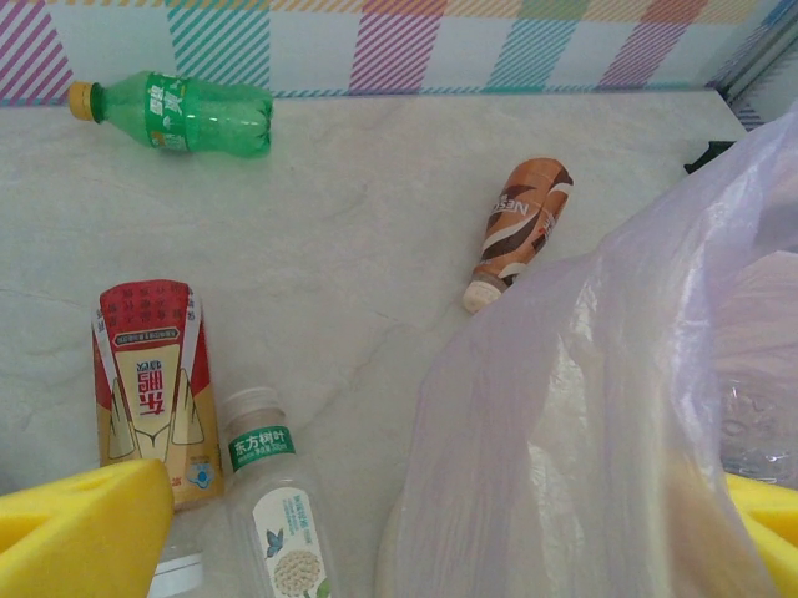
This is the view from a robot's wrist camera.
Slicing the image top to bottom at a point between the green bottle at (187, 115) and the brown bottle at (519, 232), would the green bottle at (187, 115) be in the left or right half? Left
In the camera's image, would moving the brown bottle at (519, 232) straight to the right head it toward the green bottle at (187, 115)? No
